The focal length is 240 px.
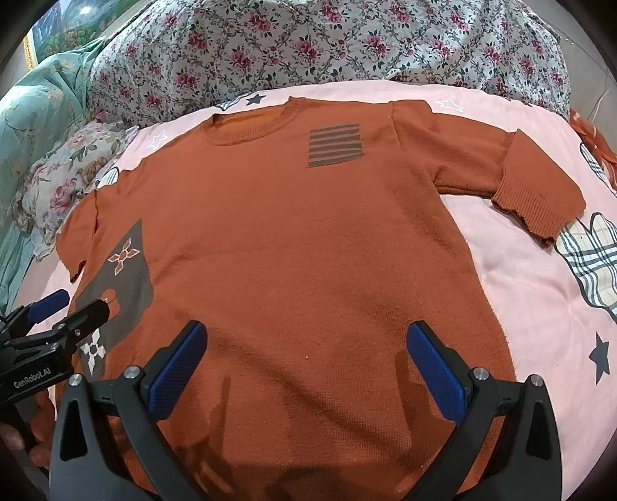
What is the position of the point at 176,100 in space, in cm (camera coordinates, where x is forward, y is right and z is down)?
(42.6, -31.6, -37.5)

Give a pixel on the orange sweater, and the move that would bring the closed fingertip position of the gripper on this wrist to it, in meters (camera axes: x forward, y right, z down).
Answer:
(309, 239), offset (0.078, 0.003, -0.048)

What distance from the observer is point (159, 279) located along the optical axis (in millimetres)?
212

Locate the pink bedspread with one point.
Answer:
(540, 293)

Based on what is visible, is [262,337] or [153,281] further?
[153,281]

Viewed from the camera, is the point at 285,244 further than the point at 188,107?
No

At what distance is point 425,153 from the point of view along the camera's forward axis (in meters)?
0.236

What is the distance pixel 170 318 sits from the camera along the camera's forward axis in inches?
7.10

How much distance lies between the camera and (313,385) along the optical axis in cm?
12.4

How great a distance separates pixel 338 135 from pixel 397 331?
0.266 metres

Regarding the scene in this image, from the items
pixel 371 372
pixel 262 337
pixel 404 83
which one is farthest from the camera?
pixel 404 83

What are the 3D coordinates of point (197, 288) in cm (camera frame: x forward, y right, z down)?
(19.6, -9.7, 3.2)

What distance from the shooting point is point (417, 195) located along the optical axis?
19.1 cm

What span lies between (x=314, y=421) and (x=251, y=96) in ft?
1.779

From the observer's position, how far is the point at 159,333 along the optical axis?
17.2 cm

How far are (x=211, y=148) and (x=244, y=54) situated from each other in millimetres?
251

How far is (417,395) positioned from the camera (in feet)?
0.347

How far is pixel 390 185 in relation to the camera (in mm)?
213

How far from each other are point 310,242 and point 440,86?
1.526ft
